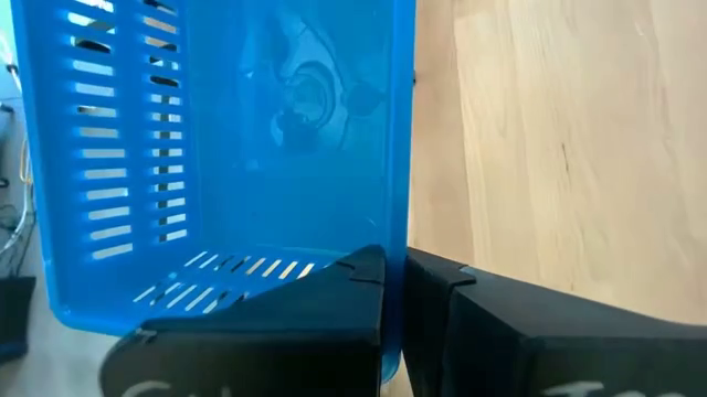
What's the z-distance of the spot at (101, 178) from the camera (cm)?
Approximately 13.7 centimetres.
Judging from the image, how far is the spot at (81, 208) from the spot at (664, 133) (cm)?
Estimated: 34.4 centimetres.
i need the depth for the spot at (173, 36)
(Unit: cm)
Roughly 16.5 centimetres from the viewpoint.
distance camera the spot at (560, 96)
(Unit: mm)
I'd estimate 282 millimetres.
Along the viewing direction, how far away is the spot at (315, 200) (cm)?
The spot at (315, 200) sits about 16.4 centimetres away.
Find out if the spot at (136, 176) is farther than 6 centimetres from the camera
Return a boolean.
True
